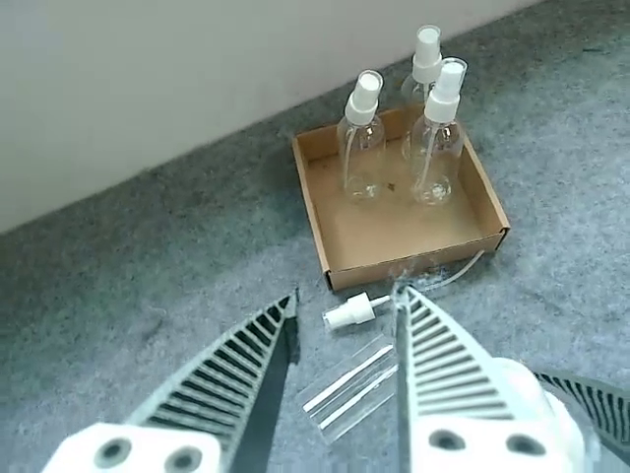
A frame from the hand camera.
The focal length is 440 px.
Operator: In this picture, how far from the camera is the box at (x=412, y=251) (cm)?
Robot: 39.4 centimeters.
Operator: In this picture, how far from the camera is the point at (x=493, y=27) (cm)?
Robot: 50.7 centimeters.
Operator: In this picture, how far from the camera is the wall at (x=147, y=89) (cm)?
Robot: 41.9 centimeters.
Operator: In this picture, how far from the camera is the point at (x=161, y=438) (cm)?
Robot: 7.6 centimeters.
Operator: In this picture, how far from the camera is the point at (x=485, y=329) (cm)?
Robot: 35.7 centimeters.
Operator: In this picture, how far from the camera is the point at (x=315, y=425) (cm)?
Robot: 34.4 centimeters.
